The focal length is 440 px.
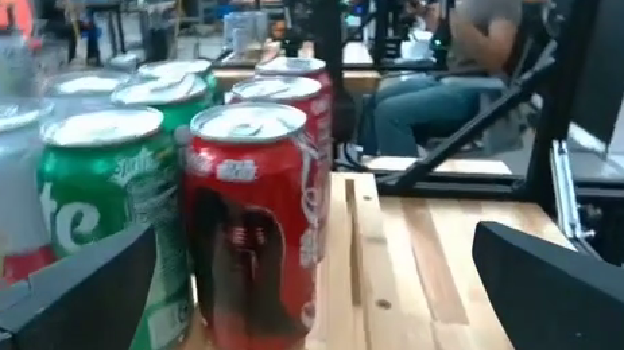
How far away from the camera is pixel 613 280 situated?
77mm

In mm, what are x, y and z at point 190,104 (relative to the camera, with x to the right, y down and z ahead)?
(-70, -41, 246)

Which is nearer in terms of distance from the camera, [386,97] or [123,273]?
[123,273]

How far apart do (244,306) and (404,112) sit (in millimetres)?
1690

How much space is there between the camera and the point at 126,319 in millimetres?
89

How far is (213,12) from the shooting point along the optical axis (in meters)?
5.349

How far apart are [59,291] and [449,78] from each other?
1971 millimetres

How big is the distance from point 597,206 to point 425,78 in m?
1.254

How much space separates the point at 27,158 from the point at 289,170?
12.8 cm

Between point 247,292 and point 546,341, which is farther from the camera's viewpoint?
point 247,292

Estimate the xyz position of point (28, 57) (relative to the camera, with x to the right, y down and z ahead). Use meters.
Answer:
(-0.190, -0.079, 0.276)

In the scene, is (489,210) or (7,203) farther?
(489,210)

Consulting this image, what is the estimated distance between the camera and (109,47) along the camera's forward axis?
5.196 m

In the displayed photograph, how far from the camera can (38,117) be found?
209mm

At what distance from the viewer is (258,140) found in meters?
0.181

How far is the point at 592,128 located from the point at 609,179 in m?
3.132

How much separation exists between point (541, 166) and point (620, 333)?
2.432 ft

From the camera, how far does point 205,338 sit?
24.0 cm

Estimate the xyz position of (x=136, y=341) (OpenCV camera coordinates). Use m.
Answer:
(-0.087, 0.082, 0.210)

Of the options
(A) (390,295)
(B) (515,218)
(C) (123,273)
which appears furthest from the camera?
(B) (515,218)

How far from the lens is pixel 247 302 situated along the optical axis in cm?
20.6

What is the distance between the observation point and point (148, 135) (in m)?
0.185

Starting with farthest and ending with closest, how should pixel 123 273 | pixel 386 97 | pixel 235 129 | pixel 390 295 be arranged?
pixel 386 97 → pixel 390 295 → pixel 235 129 → pixel 123 273
